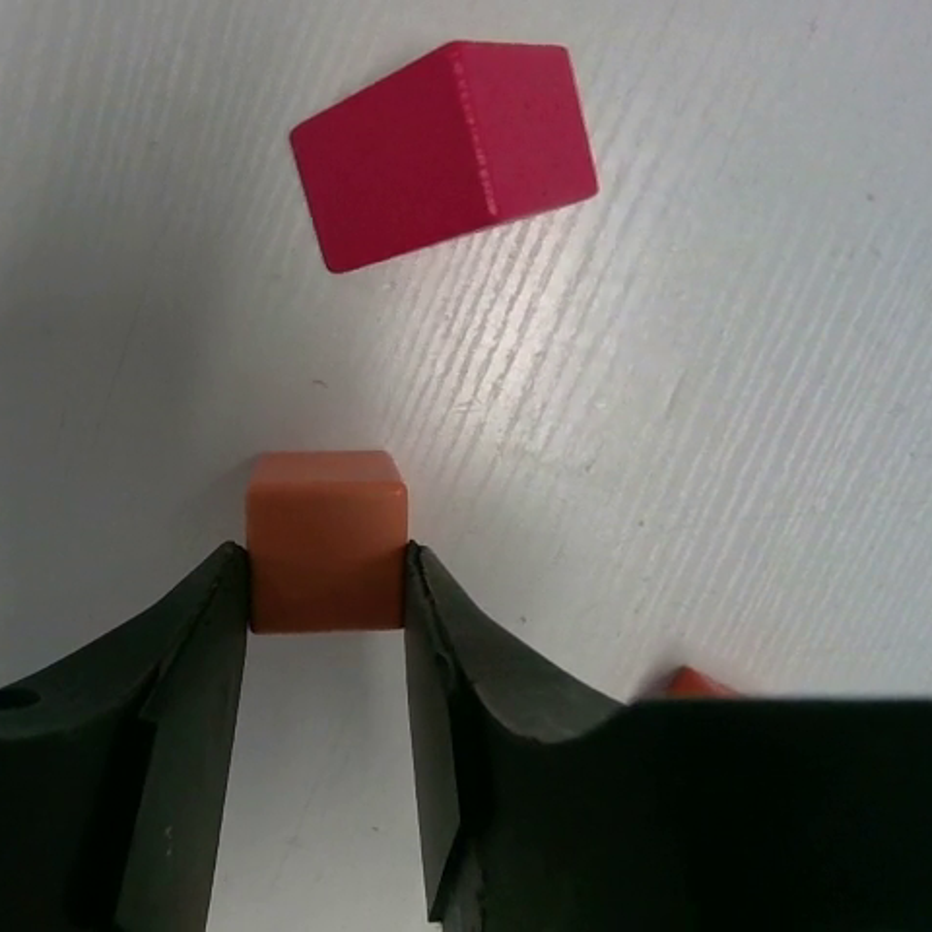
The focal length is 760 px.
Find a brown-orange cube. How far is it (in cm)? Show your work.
Location: (327, 513)
Edges: (247, 541), (406, 541)
Apparent size = 406 - 247 = 159 px
True size: about 3.0 cm
Distance from the camera = focal length * true size / apparent size = 760 * 3.0 / 159 = 14.3 cm
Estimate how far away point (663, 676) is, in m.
0.183
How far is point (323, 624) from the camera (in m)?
0.146
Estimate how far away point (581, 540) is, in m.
0.174
